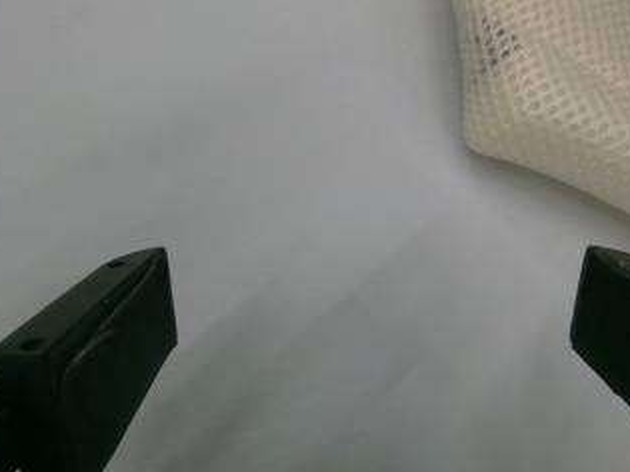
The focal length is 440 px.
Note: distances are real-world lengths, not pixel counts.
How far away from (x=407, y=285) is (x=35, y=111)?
141 mm

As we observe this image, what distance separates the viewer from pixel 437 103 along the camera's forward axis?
175 mm

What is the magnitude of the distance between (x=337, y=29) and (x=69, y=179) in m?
0.121

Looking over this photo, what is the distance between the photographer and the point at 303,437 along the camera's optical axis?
0.121 metres

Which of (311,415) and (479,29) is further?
(479,29)

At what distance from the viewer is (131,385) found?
7.6 cm

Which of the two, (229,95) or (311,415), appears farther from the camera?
(229,95)

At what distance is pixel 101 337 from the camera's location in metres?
0.067

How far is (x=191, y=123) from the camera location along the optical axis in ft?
0.518

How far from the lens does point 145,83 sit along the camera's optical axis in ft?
0.534

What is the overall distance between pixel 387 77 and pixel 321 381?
122mm

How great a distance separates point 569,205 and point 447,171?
0.050 m

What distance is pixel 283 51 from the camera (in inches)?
6.95

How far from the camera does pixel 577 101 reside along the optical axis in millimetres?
136

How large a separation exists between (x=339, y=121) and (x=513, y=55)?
0.064 m

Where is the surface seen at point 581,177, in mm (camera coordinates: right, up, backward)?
(93, 21, -148)

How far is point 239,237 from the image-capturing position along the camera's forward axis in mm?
142

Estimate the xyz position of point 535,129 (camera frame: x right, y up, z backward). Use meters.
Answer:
(0.073, 0.035, -0.141)

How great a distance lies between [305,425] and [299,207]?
0.226 ft

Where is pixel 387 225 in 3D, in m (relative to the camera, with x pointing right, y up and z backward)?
(0.025, 0.004, -0.151)

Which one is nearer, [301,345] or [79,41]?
[301,345]
